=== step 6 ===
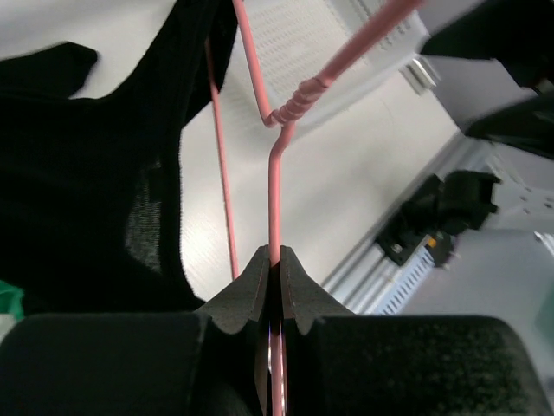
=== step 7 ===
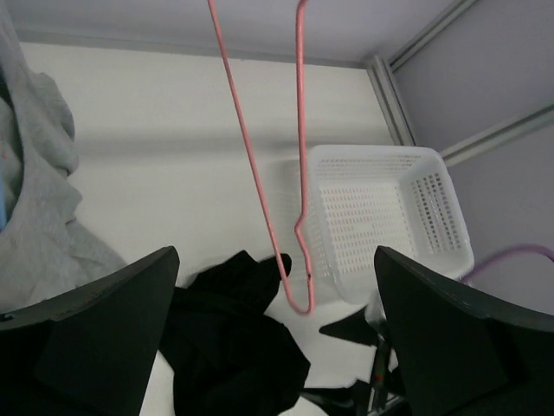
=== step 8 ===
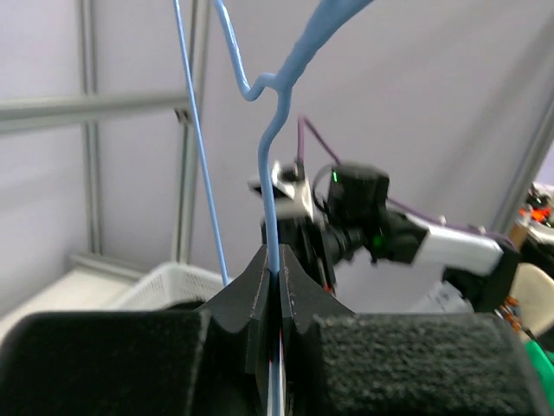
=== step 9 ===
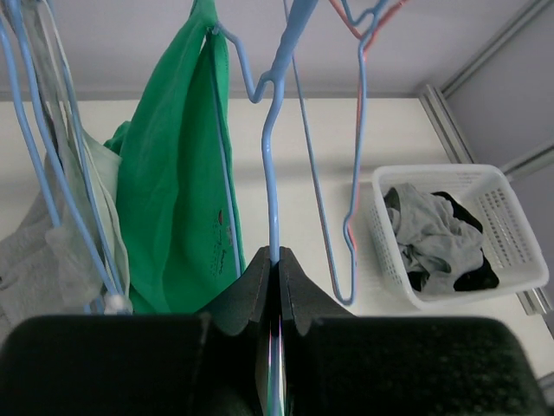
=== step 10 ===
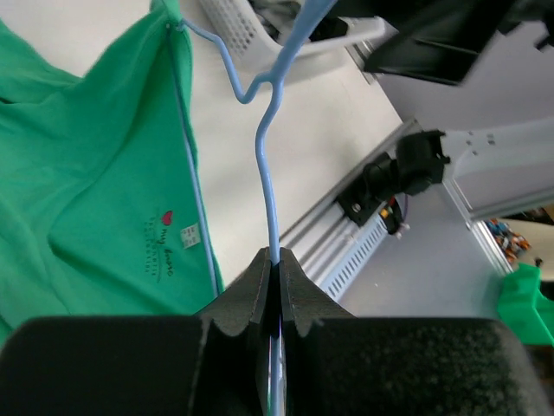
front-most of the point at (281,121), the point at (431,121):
The point at (281,121)
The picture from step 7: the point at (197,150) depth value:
58 cm
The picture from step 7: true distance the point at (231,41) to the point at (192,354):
57 cm
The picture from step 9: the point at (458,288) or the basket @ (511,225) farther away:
The basket @ (511,225)
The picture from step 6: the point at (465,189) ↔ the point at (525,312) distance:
38 cm
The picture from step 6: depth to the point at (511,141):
22 cm
